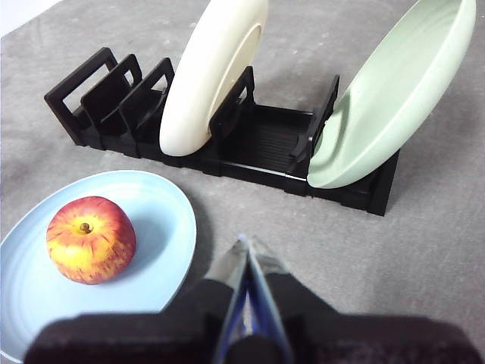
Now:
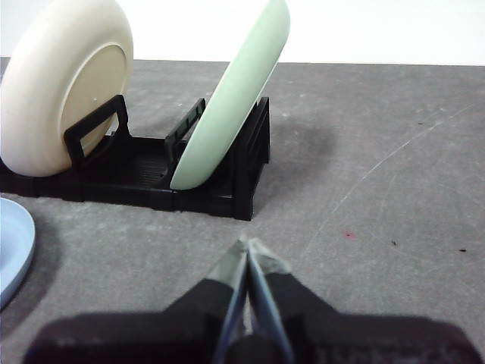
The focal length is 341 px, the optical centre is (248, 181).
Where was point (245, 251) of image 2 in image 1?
on the gripper
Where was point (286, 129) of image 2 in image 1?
hidden
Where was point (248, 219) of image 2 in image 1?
[382, 214]
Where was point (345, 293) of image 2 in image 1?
[484, 313]
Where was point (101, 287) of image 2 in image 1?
hidden
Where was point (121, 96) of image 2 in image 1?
[251, 67]
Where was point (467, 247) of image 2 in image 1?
out of view
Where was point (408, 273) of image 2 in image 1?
out of view
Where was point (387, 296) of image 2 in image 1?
out of view
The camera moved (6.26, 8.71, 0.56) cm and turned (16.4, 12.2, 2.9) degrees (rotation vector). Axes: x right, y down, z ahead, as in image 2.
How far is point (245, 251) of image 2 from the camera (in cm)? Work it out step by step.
In image 1: it moves with the camera, so can't triangulate
Depth by eye ~ 11.6 cm
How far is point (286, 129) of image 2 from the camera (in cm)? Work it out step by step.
In image 1: hidden, so can't triangulate
Depth by eye ~ 48.3 cm
